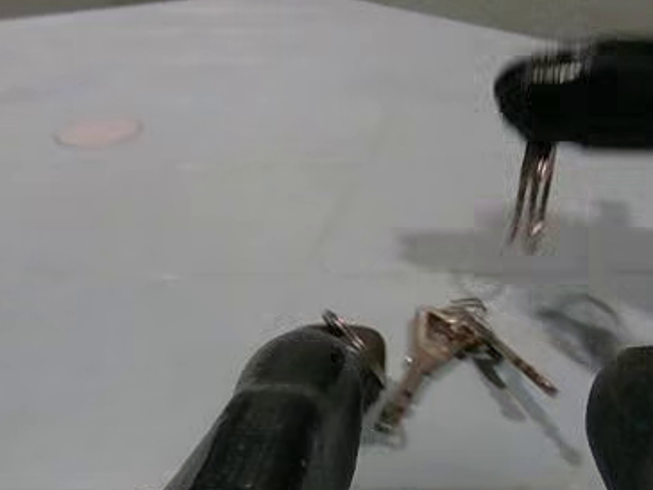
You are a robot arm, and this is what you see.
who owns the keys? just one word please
unknown
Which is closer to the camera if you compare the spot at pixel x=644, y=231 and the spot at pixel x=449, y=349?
The spot at pixel x=449, y=349.
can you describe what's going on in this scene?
a few dark gripper fingers are reaching in over a pale, smooth surface. there's a bunch of metal keys lying there, and some metal rings are hanging on or near the fingers. the picture is a bit blurry, and there's a faint round mark off to the left.
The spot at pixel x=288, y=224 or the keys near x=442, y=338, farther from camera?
The spot at pixel x=288, y=224.
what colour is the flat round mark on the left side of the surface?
it's a pale pink colour.
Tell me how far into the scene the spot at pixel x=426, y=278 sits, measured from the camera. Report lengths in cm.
28.3 cm.
